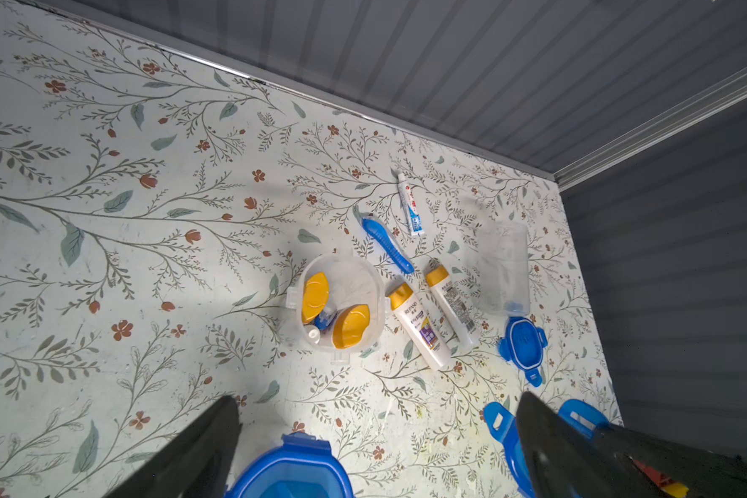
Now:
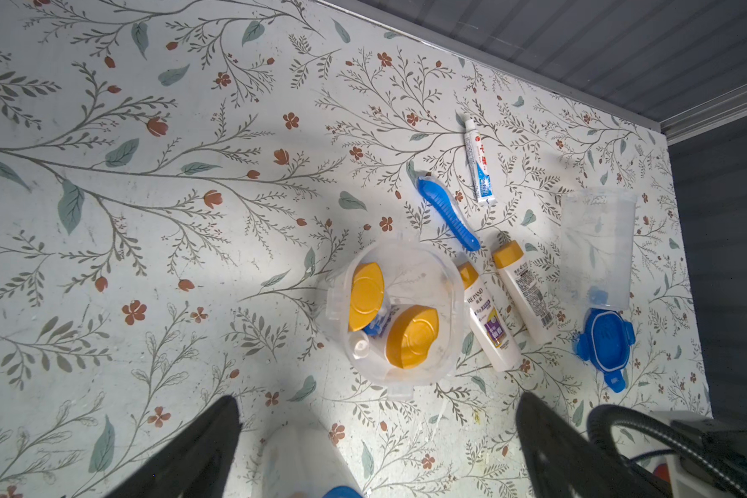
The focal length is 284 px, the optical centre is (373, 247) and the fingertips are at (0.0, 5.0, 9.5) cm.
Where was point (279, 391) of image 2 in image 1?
[247, 395]
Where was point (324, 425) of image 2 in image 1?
[287, 423]
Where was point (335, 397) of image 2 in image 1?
[296, 398]
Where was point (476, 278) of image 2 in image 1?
[411, 294]
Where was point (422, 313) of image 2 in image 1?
[357, 307]
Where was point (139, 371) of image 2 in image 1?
[123, 380]
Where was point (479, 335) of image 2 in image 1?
[416, 340]
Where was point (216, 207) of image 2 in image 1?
[195, 242]
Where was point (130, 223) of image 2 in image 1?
[122, 257]
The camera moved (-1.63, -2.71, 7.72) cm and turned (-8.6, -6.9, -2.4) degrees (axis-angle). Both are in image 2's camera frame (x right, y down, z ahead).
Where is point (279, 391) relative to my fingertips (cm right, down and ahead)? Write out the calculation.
Same point in image 1: (247, 395)
Lens distortion: small
With the camera's turn undone = (247, 395) rotated by (8.6, 6.9, 2.4) degrees = (288, 335)
Disparity in y = 335 - 391 = -56 px
Pixels from centre = 335 - 247 = 88 px
Depth = (focal length · move down - pixels from centre · move ahead) / disparity = (284 · (-2.71) - 88 · 7.72) / (-56) = (-769.64 - 679.36) / (-56) = -1449 / (-56) = 25.9 cm
Right of the camera ≈ -8.6 cm
Down from the camera ≈ 12.4 cm
Offset = (right, down, depth) - fingertips = (-8.6, 12.4, 25.9) - (0.0, 5.0, 9.5) = (-8.6, 7.4, 16.4) cm
Between the fingers? no
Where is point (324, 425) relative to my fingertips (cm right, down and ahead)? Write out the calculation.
Same point in image 1: (287, 423)
Lens distortion: small
With the camera's turn undone = (287, 423) rotated by (8.6, 6.9, 2.4) degrees = (322, 362)
Disparity in y = 362 - 425 = -63 px
Pixels from centre = 362 - 247 = 115 px
Depth = (focal length · move down - pixels from centre · move ahead) / disparity = (284 · (-2.71) - 115 · 7.72) / (-63) = (-769.64 - 887.8) / (-63) = -1657.44 / (-63) = 26.3 cm
Right of the camera ≈ -4.5 cm
Down from the camera ≈ 15.5 cm
Offset = (right, down, depth) - fingertips = (-4.5, 15.5, 26.3) - (0.0, 5.0, 9.5) = (-4.5, 10.5, 16.8) cm
Between the fingers? no
